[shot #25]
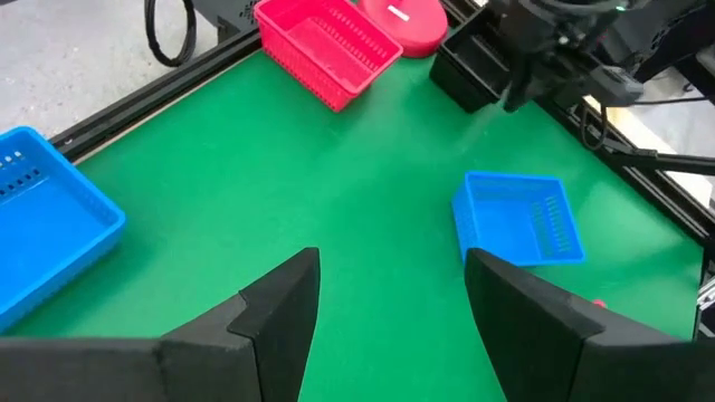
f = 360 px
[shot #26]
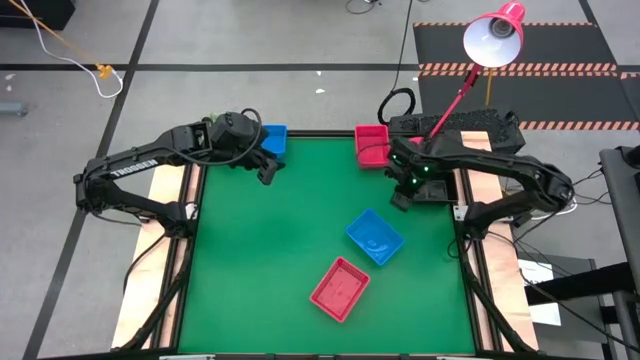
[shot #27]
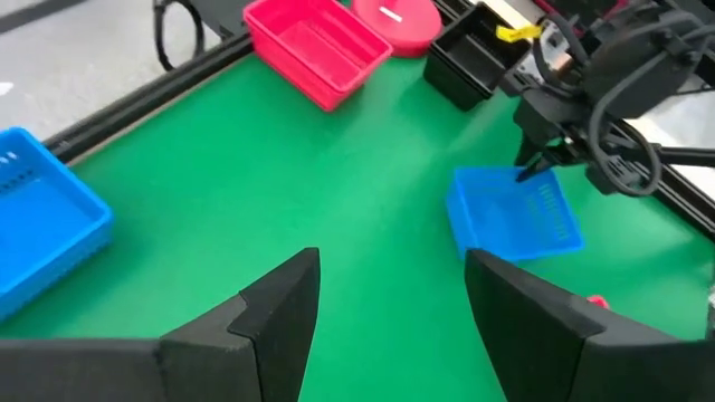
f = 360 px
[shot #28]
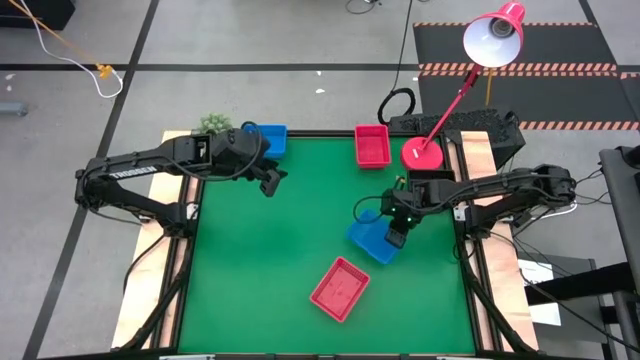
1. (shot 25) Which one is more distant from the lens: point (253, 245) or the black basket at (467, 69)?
The black basket at (467, 69).
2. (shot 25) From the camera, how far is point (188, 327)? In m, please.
0.062 m.
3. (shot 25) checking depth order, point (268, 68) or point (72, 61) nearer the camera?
Point (268, 68).
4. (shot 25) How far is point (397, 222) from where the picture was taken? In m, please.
0.433 m.
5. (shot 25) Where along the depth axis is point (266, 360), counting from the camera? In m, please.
0.065 m.
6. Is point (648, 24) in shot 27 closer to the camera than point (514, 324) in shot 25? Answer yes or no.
No.
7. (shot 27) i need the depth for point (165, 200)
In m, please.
0.367 m.
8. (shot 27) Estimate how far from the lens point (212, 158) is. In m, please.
0.399 m.
